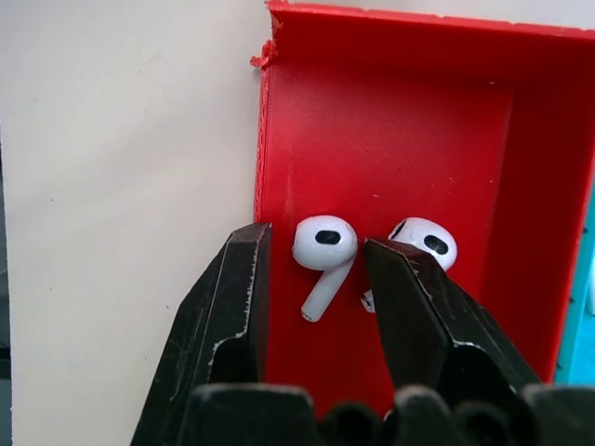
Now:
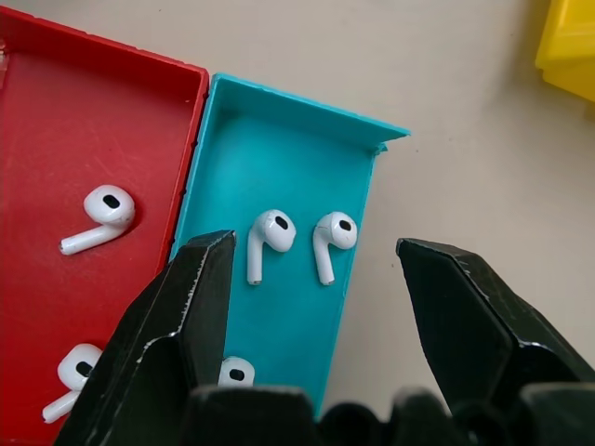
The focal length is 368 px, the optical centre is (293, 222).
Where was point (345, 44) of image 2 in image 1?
out of view
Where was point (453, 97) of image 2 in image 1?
out of view
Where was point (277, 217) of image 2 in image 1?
moved
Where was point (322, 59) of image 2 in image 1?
out of view
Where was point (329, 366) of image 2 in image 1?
out of view
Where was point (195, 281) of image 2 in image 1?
on the gripper
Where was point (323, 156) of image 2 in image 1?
out of view
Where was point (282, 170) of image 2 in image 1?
out of view
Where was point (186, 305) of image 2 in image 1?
on the gripper
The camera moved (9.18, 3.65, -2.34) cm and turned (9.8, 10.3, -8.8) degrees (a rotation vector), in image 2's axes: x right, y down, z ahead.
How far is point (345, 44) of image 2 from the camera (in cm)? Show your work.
Match in image 1: out of view, so can't triangulate
Depth by eye ≈ 15.2 cm
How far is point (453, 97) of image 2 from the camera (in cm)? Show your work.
Match in image 1: out of view, so can't triangulate
Depth by eye ≈ 16.1 cm
